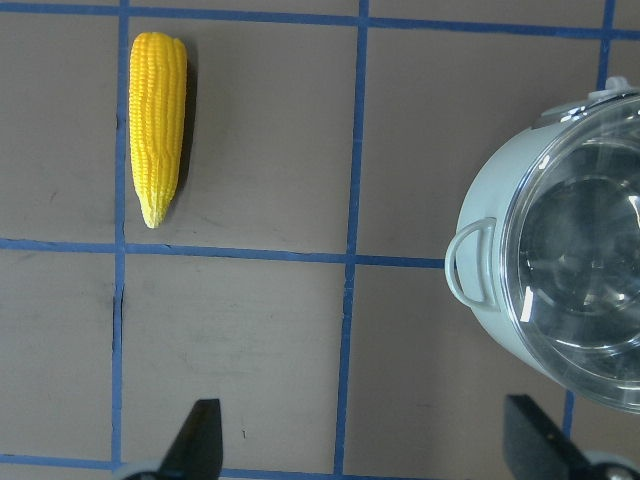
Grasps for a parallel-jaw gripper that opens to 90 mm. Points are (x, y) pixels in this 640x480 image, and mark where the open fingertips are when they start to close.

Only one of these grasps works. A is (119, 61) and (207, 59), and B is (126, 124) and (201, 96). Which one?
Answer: B

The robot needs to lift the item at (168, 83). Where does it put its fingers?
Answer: [[128, 132], [196, 136]]

